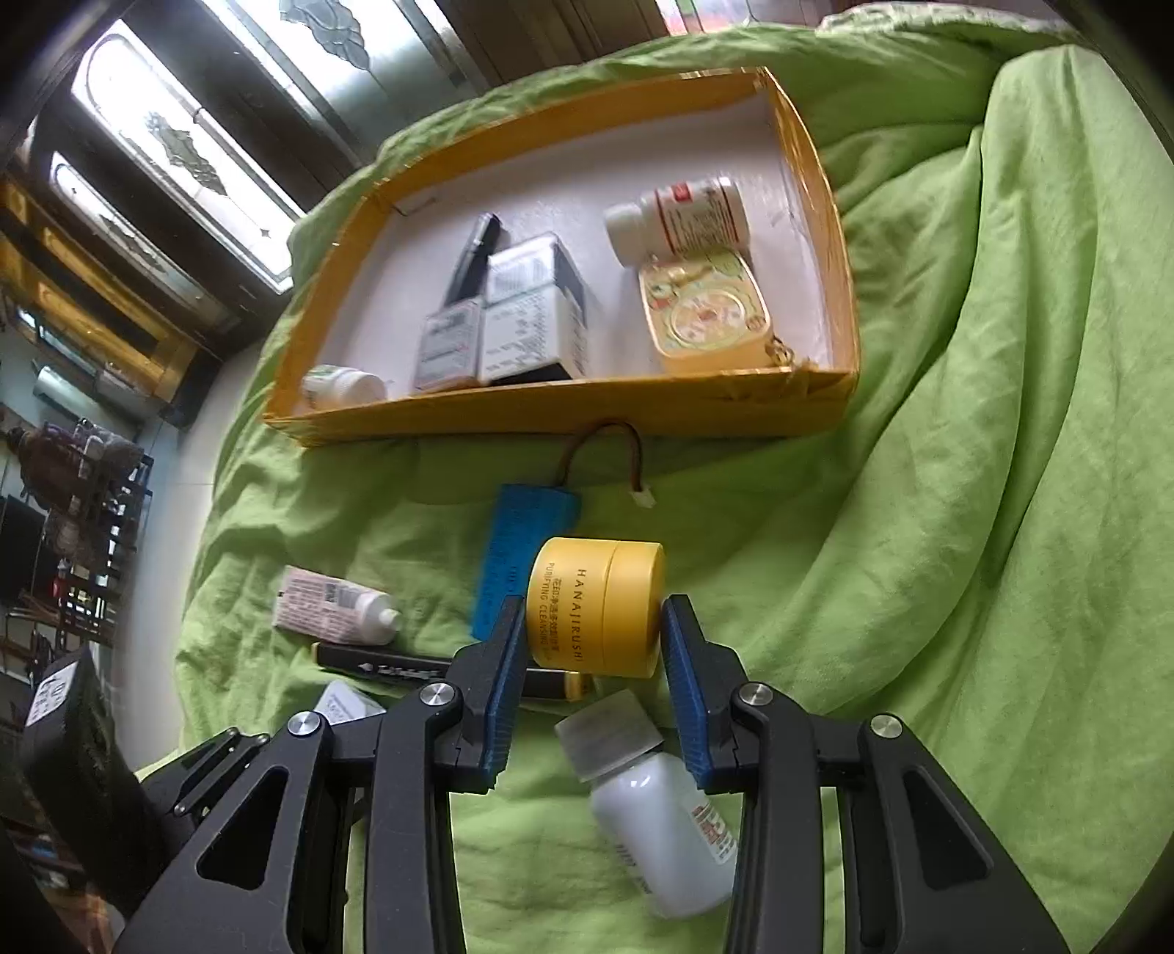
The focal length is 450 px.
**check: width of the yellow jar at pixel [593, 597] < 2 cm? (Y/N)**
N

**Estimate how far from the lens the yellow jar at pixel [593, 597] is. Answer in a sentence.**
In camera coordinates, the yellow jar at pixel [593, 597] has a depth of 111 mm.

